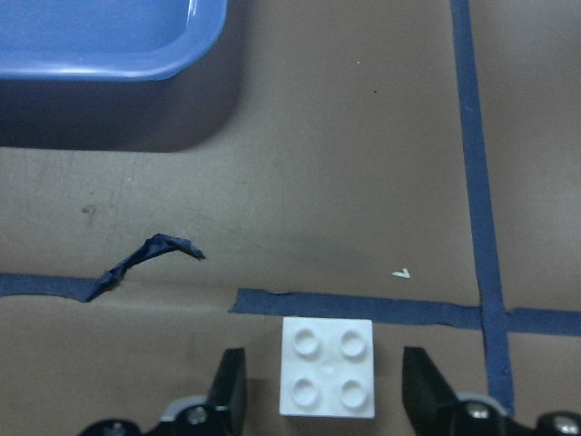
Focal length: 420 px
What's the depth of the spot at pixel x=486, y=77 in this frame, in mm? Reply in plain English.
The distance between the lens and the spot at pixel x=486, y=77 is 214 mm.

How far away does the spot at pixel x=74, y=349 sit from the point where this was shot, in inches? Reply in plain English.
The spot at pixel x=74, y=349 is at a depth of 6.5 in.

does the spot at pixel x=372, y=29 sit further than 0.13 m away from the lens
yes

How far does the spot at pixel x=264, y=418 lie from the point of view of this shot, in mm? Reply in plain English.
The spot at pixel x=264, y=418 appears at a camera distance of 157 mm.

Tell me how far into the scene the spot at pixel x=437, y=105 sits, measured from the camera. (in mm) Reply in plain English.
The camera sees the spot at pixel x=437, y=105 at a depth of 207 mm.

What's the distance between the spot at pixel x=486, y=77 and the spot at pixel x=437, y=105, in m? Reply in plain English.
The real-world distance between the spot at pixel x=486, y=77 and the spot at pixel x=437, y=105 is approximately 0.032 m.

